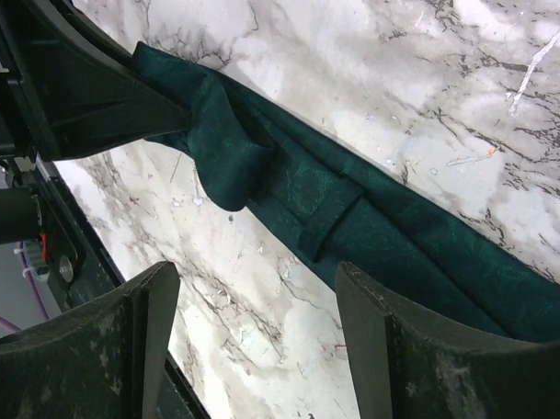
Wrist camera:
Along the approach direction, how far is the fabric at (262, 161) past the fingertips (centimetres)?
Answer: 6.7 centimetres
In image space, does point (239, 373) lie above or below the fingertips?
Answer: below
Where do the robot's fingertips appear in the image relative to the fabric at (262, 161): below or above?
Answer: below
